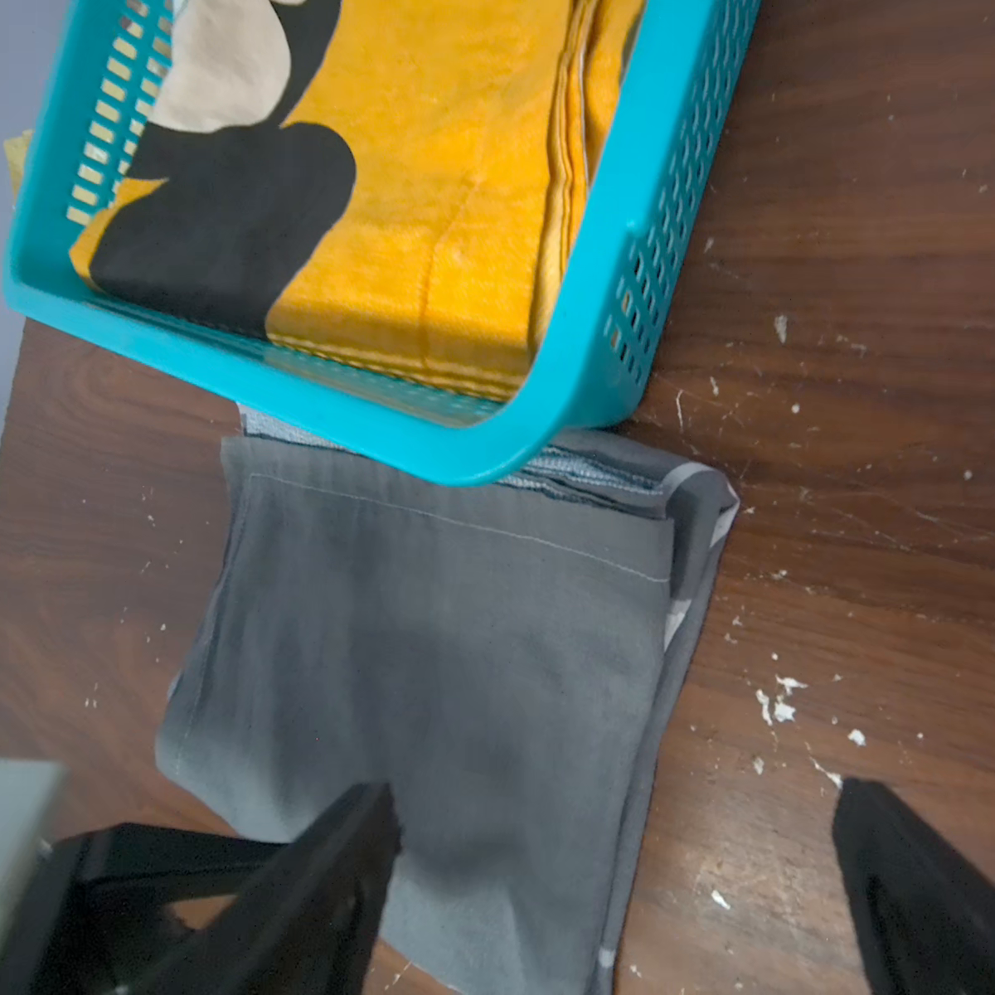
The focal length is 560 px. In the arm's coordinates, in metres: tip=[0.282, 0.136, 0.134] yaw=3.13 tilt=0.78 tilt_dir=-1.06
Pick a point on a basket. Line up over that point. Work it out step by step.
Basket: pixel (453, 437)
Where the gripper would land: (725, 713)
Error right in the picture ≈ -0.042 m
Error up in the picture ≈ 0.072 m
Picture right, in the arm's axes = (cos(yaw), sin(yaw)) = (cos(3.13), sin(3.13)) = (-1.000, 0.012)
Picture up, in the arm's axes = (-sin(yaw), cos(yaw)) = (-0.012, -1.000)
Move = error right * picture right + error up * picture up = -0.042 * (-1.000, 0.012) + 0.072 * (-0.012, -1.000) = (0.041, -0.073) m
Goal = tip + move = (0.282, 0.136) + (0.041, -0.073) = (0.323, 0.063) m
Length of the move = sqrt(0.041^2 + (-0.073)^2) = 0.084 m
Lined up already (within 0.02 m)? 0.084 >= 0.02, so no
